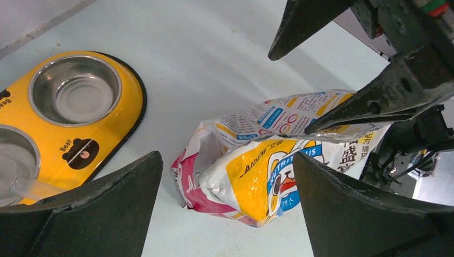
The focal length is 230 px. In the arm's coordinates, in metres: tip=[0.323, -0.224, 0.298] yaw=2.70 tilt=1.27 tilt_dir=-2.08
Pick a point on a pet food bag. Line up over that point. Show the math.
Pet food bag: pixel (232, 167)
Where the gripper would land: (213, 171)
Error right in the image ≈ 0.017 m
Error up in the image ≈ 0.005 m
Image right, in the arm's axes = (cos(yaw), sin(yaw)) = (cos(2.70), sin(2.70)) = (-0.904, 0.427)
Image up, in the arm's axes = (-sin(yaw), cos(yaw)) = (-0.427, -0.904)
Move = error right × image right + error up × image up = 0.017 × (-0.904, 0.427) + 0.005 × (-0.427, -0.904) = (-0.018, 0.003) m
Goal = tip + move = (0.323, -0.224) + (-0.018, 0.003) = (0.305, -0.221) m
Distance to move = √((-0.018)² + 0.003²) = 0.018 m
Lined up to begin with (within 0.02 m)? 0.018 < 0.02, so yes
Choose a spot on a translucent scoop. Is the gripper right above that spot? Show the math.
Translucent scoop: pixel (17, 184)
Where the gripper would land: (213, 171)
Error right in the image ≈ -0.243 m
Error up in the image ≈ 0.007 m, ignoring height (the point only appears below the landing spot because of the viewpoint)
Image right, in the arm's axes = (cos(yaw), sin(yaw)) = (cos(2.70), sin(2.70)) = (-0.904, 0.427)
Image up, in the arm's axes = (-sin(yaw), cos(yaw)) = (-0.427, -0.904)
Move = error right × image right + error up × image up = -0.243 × (-0.904, 0.427) + 0.007 × (-0.427, -0.904) = (0.217, -0.110) m
Goal = tip + move = (0.323, -0.224) + (0.217, -0.110) = (0.540, -0.334) m
Distance to move = √(0.217² + (-0.110)²) = 0.243 m
Lined up (within 0.02 m)? 0.243 ≥ 0.02, so no
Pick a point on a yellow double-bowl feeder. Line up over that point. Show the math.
Yellow double-bowl feeder: pixel (73, 106)
Where the gripper would land: (213, 171)
Error right in the image ≈ -0.228 m
Error up in the image ≈ 0.154 m
Image right, in the arm's axes = (cos(yaw), sin(yaw)) = (cos(2.70), sin(2.70)) = (-0.904, 0.427)
Image up, in the arm's axes = (-sin(yaw), cos(yaw)) = (-0.427, -0.904)
Move = error right × image right + error up × image up = -0.228 × (-0.904, 0.427) + 0.154 × (-0.427, -0.904) = (0.140, -0.237) m
Goal = tip + move = (0.323, -0.224) + (0.140, -0.237) = (0.463, -0.461) m
Distance to move = √(0.140² + (-0.237)²) = 0.275 m
Lined up to begin with (within 0.02 m)? 0.275 ≥ 0.02, so no
